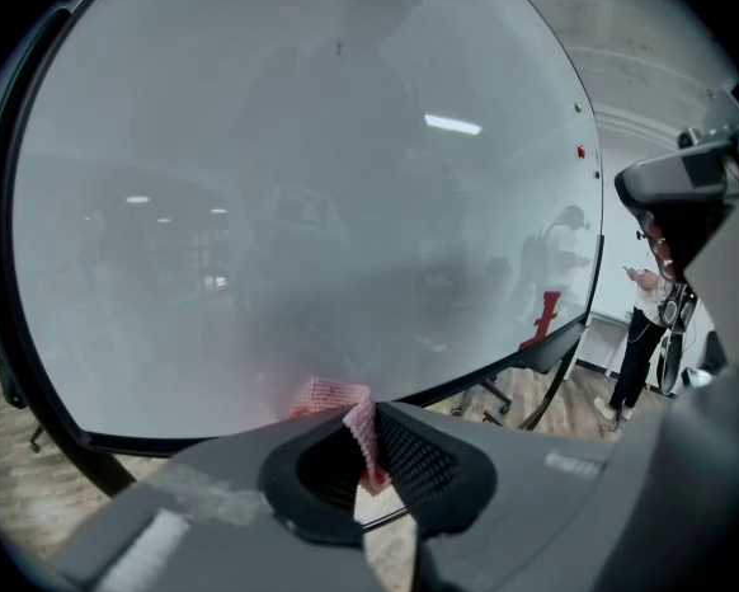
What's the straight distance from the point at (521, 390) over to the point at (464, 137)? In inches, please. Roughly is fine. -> From the point at (521, 390) to the point at (464, 137) it is 74in.
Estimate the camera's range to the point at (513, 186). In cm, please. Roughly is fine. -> From where the picture was taken, the point at (513, 186) is about 16cm away.
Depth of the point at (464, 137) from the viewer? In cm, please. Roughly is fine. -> The distance from the camera to the point at (464, 137) is 12cm.
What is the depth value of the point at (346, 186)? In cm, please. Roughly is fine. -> In this image, the depth of the point at (346, 186) is roughly 10cm.
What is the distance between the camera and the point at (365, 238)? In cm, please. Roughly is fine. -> The range from the camera to the point at (365, 238) is 11cm.
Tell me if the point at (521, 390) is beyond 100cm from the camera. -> yes
